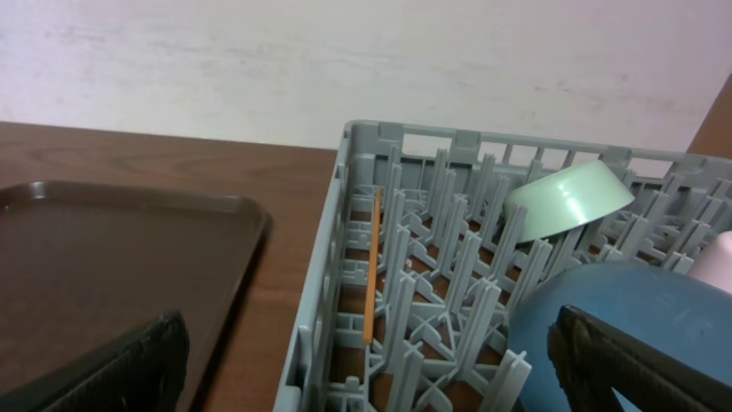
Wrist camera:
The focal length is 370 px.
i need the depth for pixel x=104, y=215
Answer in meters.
0.402 meters.
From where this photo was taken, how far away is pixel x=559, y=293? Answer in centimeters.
21.6 centimeters.
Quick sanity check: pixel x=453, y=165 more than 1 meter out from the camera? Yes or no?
No.
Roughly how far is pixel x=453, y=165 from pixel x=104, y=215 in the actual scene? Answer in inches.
16.1 inches.
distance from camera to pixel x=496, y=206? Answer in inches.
15.0 inches.
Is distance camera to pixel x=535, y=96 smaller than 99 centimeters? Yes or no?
Yes.
